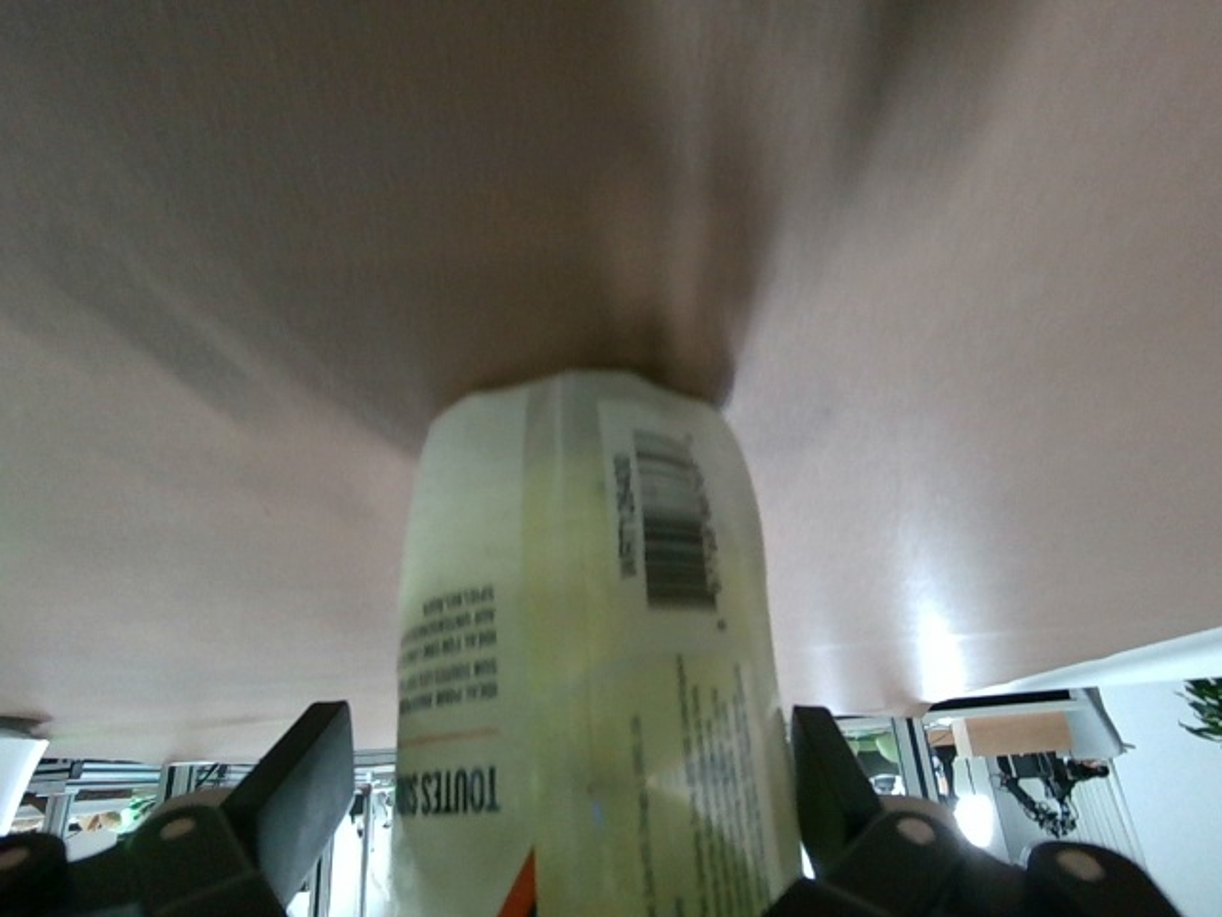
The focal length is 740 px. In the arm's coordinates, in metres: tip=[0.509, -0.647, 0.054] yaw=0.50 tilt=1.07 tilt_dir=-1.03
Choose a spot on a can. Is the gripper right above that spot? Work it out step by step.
Can: at (594, 652)
Going straight down, the gripper lands at: (555, 478)
Offset right in the image ≈ 0.009 m
Offset up in the image ≈ 0.058 m, after correcting for the viewing angle (in raw pixels, the point is below the landing spot)
Image right, in the arm's axes = (cos(yaw), sin(yaw)) = (cos(0.50), sin(0.50)) = (0.878, 0.479)
Image up, in the arm's axes = (-sin(yaw), cos(yaw)) = (-0.479, 0.878)
Move = offset right * image right + offset up * image up = 0.009 * (0.878, 0.479) + 0.058 * (-0.479, 0.878) = (-0.020, 0.055) m
Target = tip + move = (0.509, -0.647) + (-0.020, 0.055) = (0.489, -0.592) m
Distance to move = sqrt((-0.020)^2 + 0.055^2) = 0.059 m
Lined up (within 0.02 m)? 0.059 >= 0.02, so no
